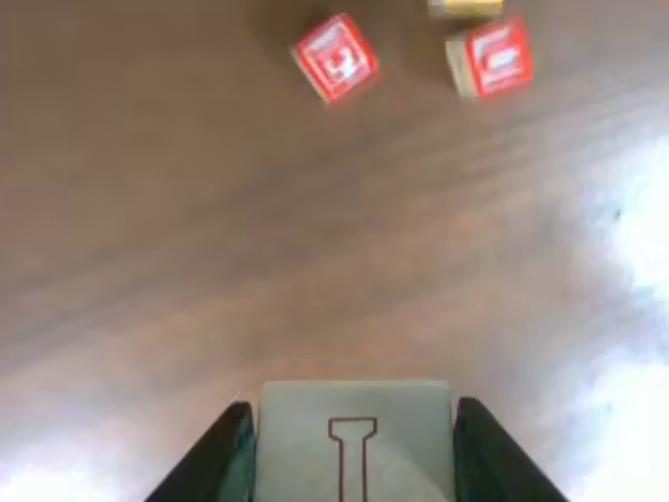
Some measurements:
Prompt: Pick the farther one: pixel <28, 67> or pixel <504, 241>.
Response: pixel <504, 241>

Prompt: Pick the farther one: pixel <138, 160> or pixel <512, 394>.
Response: pixel <512, 394>

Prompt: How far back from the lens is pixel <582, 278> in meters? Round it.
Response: about 0.35 m

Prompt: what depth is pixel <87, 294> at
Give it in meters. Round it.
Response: about 0.32 m

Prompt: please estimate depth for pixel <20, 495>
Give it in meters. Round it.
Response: about 0.35 m

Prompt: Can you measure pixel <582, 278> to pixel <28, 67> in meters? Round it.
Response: about 0.33 m

